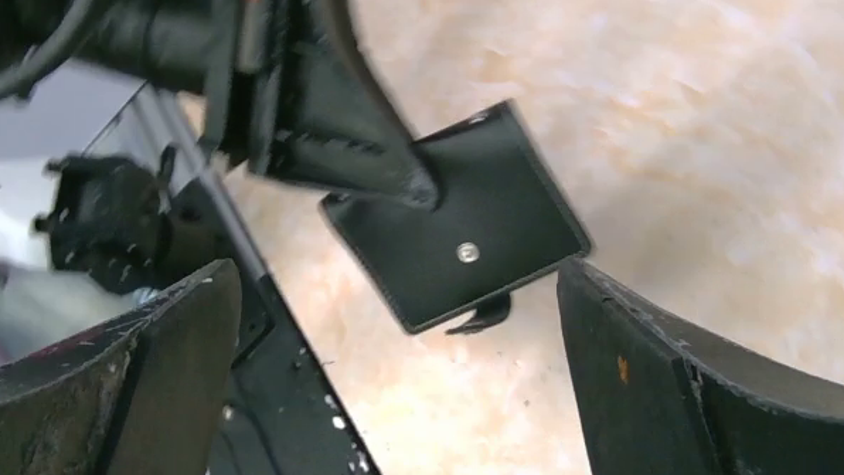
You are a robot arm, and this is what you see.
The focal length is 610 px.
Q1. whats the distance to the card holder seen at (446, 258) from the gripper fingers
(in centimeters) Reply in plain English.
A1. The separation between the fingertips and the card holder measures 13.9 cm.

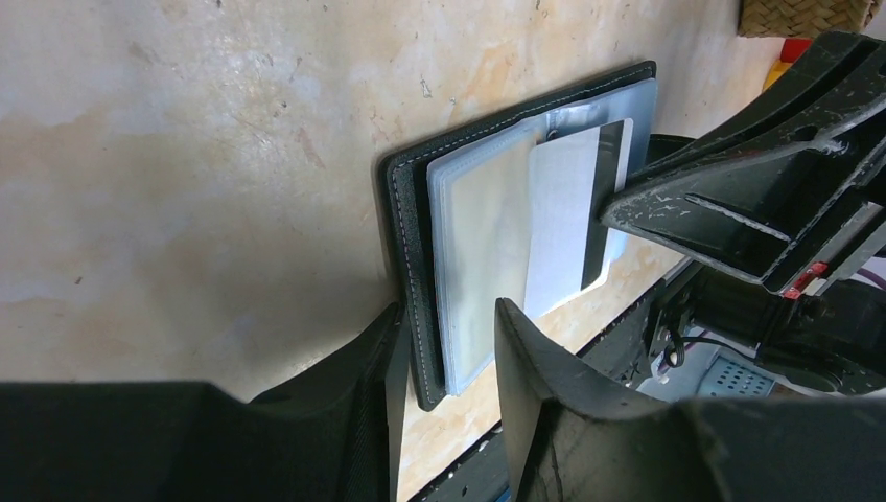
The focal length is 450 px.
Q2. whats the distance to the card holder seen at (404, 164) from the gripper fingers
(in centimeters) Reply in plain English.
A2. The separation between the fingertips and the card holder measures 5.1 cm.

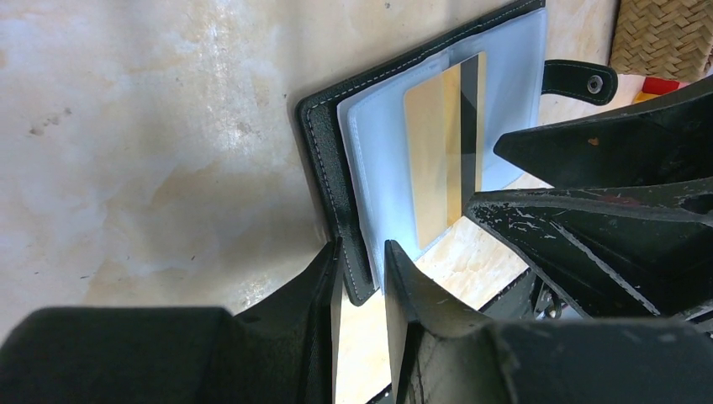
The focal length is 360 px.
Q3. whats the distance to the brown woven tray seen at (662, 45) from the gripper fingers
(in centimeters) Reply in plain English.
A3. The separation between the fingertips and the brown woven tray measures 28.4 cm.

